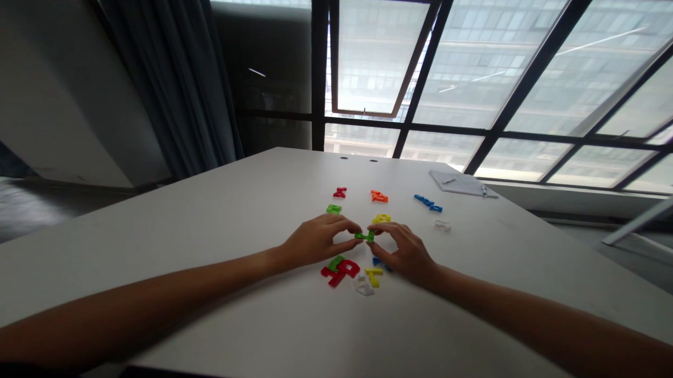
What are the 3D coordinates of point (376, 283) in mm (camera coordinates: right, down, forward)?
(68, 212, 282)

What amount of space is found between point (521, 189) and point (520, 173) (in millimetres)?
746

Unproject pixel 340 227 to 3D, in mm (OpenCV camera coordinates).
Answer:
(7, 88, 290)

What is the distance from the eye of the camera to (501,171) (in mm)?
1826

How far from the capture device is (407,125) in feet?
4.844

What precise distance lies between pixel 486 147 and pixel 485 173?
0.406 metres

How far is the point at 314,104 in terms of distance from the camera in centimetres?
154.5

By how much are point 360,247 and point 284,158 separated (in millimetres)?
783

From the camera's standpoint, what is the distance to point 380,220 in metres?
0.443

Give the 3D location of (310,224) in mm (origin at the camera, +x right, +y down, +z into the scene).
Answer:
(-44, 82, 295)

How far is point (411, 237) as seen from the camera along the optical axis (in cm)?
27.8

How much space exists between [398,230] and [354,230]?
78 millimetres

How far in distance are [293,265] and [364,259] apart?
143mm

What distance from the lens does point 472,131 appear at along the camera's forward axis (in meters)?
1.541

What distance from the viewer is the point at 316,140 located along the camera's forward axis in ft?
5.702

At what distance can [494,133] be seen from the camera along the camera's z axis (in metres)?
1.499

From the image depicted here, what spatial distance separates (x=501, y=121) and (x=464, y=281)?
1996 mm

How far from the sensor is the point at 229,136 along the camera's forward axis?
1.702 m
